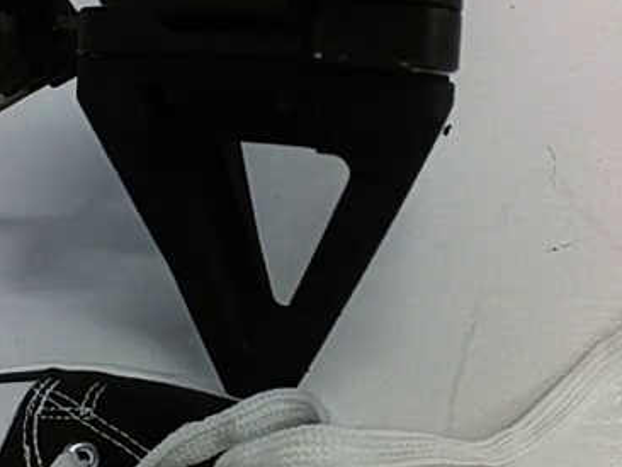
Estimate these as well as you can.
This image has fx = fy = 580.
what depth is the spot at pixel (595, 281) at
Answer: about 15.0 cm
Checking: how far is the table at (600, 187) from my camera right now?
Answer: about 16.6 cm
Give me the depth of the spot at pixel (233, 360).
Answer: about 12.5 cm
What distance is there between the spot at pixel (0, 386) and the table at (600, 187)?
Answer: about 18.7 cm
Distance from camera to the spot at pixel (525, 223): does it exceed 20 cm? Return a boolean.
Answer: false
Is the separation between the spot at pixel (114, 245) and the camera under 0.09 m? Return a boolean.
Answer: false
